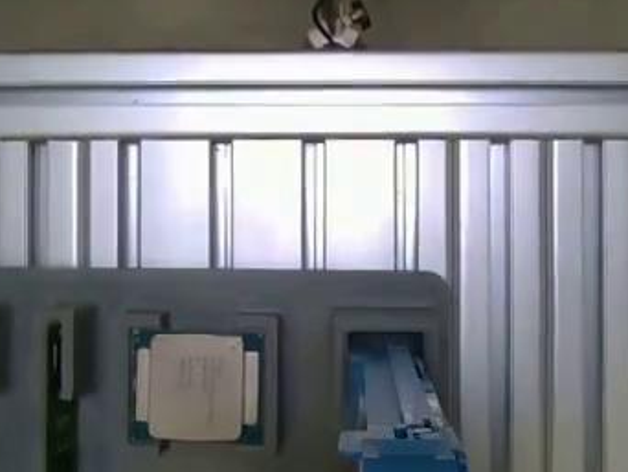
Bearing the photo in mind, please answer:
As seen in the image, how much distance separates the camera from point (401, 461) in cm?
11.8

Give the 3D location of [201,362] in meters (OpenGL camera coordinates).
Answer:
(-0.044, -0.050, -0.288)

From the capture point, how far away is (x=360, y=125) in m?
0.31

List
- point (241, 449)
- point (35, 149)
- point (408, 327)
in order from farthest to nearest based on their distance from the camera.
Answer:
point (35, 149), point (241, 449), point (408, 327)

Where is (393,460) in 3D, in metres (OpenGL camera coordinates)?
(0.013, -0.037, -0.119)

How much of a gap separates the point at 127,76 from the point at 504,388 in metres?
0.21

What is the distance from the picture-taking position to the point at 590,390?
0.990ft

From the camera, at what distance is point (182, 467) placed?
0.30 metres

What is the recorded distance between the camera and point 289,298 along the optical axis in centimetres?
30.0

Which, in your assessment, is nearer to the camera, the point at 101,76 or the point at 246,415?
the point at 246,415

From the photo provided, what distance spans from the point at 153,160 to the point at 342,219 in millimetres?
85

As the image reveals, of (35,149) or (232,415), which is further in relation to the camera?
(35,149)

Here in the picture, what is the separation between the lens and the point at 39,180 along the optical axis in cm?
32.0

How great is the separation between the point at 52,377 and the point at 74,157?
0.09 m

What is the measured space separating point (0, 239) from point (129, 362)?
79 millimetres

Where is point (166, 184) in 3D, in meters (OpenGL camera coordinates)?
(-0.063, 0.022, -0.312)

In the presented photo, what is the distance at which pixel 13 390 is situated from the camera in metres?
0.31

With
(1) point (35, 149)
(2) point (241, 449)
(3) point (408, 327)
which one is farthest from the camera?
(1) point (35, 149)

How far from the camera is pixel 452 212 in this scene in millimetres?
306

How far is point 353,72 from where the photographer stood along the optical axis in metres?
0.31

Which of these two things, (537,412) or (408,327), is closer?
(408,327)

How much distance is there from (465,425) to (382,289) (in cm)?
6.8

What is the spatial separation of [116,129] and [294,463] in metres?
0.16
